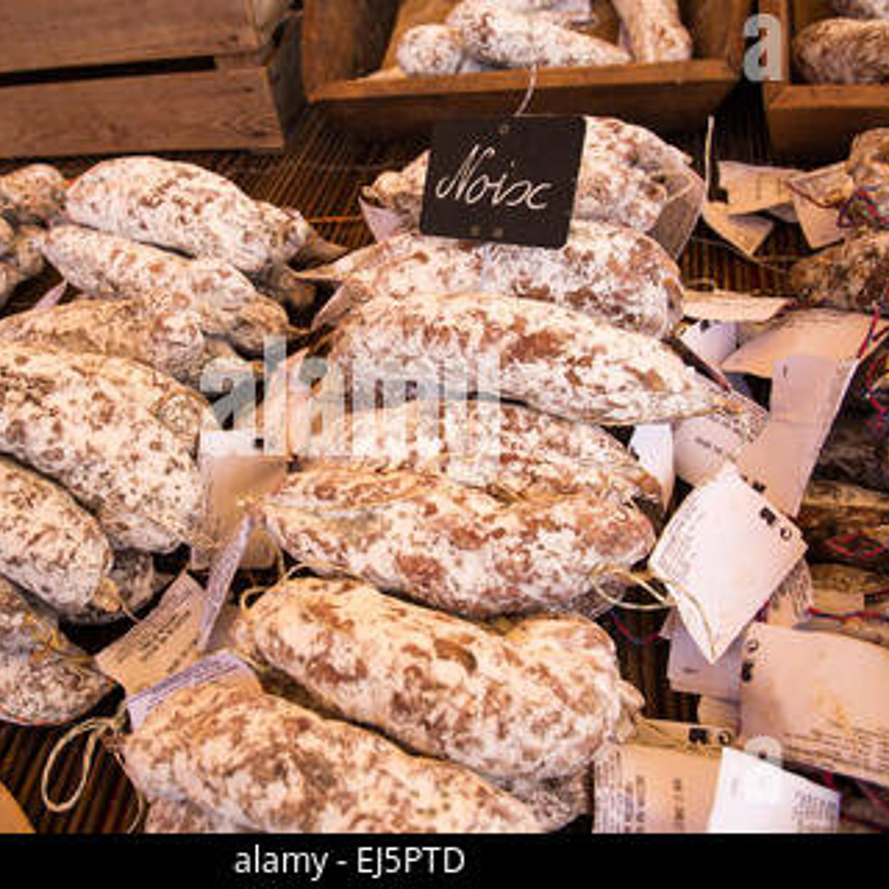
Could you estimate how far the string tied around sausage at (87, 757) is from the camera? Use a full sentence. Along the camera's viewing axis, the string tied around sausage at (87, 757) is 40.1 centimetres out.
I'd like to know the distance between the string tied around sausage at (87, 757) and the white paper slip at (723, 559). Use a full sentence. The actual distance between the string tied around sausage at (87, 757) and the white paper slip at (723, 559) is close to 28.7 centimetres.
Estimate the distance from the camera to the white paper slip at (723, 559). Use a full sentence. The distance from the camera to the white paper slip at (723, 559) is 41.1 centimetres.
How big is the depth gap between the point at (181, 231) and the point at (298, 520)? Use a full sentence. The point at (181, 231) is farther from the camera than the point at (298, 520) by 13.2 centimetres.
depth from camera for the point at (515, 420)
Use a full sentence. The range from the camera to the point at (515, 420) is 43.4 centimetres.
